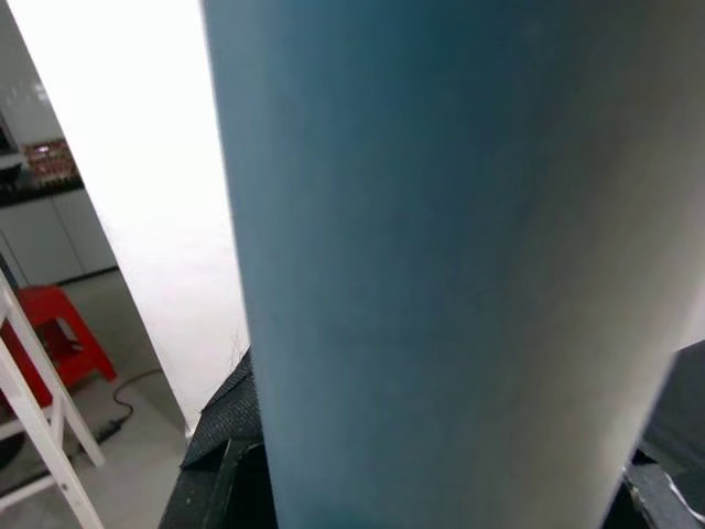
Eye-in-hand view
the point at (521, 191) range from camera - 4.5 cm
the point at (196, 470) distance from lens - 6.5 cm
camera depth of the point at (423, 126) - 4.4 cm
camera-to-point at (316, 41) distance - 4.4 cm
